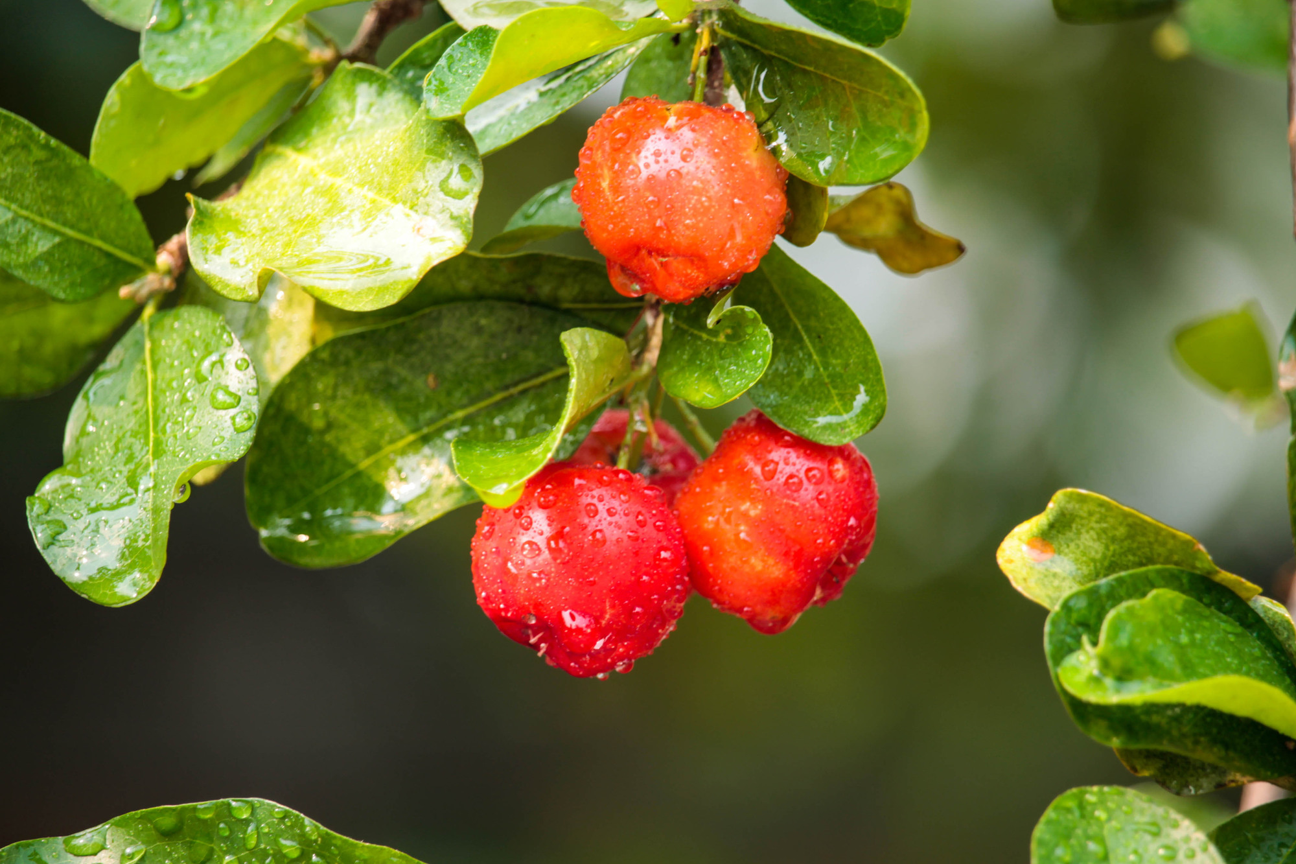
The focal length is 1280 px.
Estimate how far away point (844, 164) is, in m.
0.12
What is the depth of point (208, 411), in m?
0.12
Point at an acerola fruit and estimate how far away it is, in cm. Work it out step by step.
Location: (776, 523)
Edges: (724, 608), (823, 445)
Size in the image = √((823 - 724)² + (608 - 445)²) = 191 px
Physical size ≈ 2.0 cm
Depth = focal length · physical size / size in the image = 1280 · 2.0 / 191 = 13.4 cm
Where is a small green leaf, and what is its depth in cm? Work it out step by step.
Location: (141, 452)
Edges: (69, 586), (214, 314)
Size in the image = √((214 - 69)² + (586 - 314)²) = 308 px
Physical size ≈ 3.0 cm
Depth = focal length · physical size / size in the image = 1280 · 3.0 / 308 = 12.5 cm
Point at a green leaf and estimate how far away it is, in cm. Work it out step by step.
Location: (396, 426)
Edges: (251, 522), (567, 314)
Size in the image = √((567 - 251)² + (522 - 314)²) = 378 px
Physical size ≈ 4.1 cm
Depth = focal length · physical size / size in the image = 1280 · 4.1 / 378 = 13.9 cm
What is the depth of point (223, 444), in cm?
11.9
